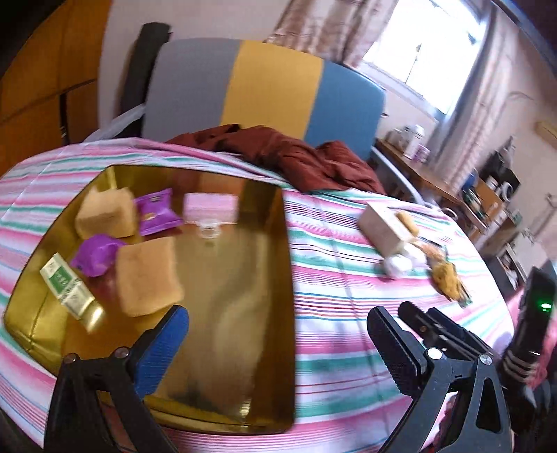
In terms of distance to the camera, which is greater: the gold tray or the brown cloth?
The brown cloth.
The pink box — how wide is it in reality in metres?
0.069 m.
